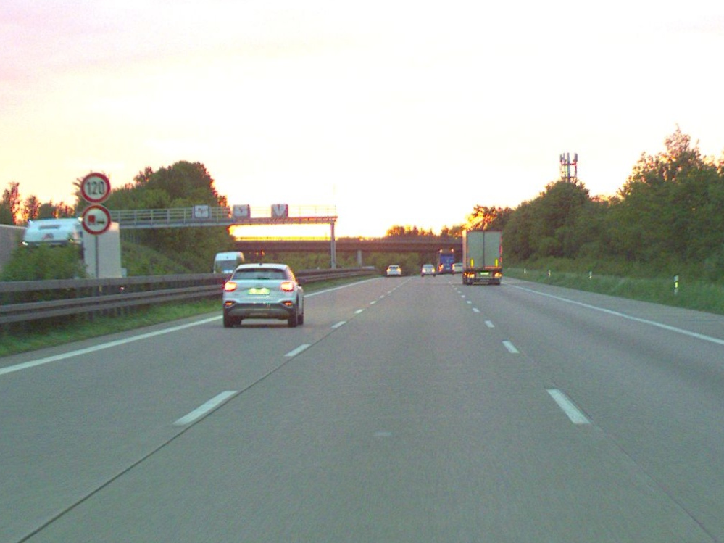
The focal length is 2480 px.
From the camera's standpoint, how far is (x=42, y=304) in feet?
149

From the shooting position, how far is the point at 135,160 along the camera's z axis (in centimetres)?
5932

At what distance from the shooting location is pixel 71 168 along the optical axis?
5929cm

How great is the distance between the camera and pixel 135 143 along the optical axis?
59290 mm

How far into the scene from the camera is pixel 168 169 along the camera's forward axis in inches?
2335

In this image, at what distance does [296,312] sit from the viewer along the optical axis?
2227 inches
